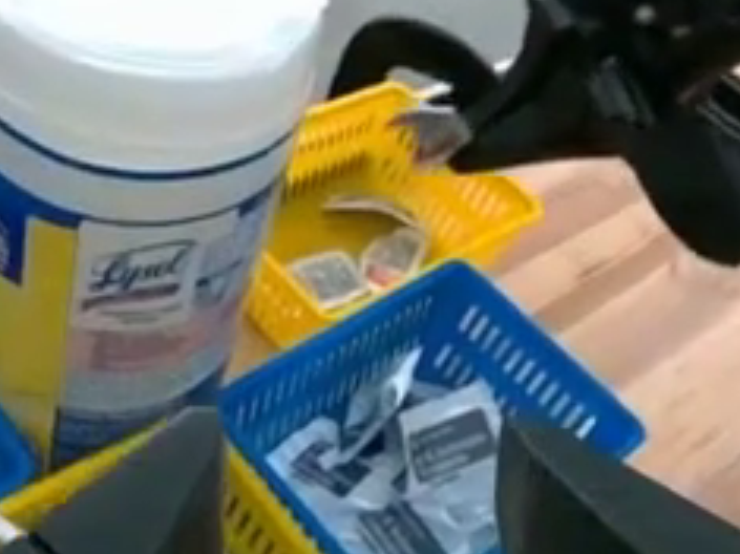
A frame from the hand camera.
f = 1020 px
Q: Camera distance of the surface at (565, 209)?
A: 620 mm.
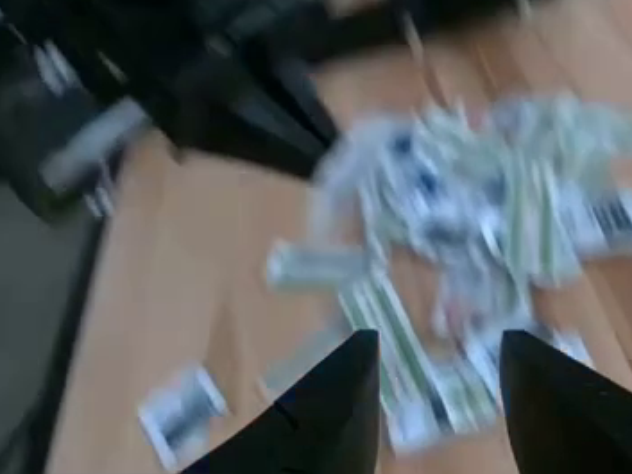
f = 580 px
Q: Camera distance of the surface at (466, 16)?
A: 553 mm.
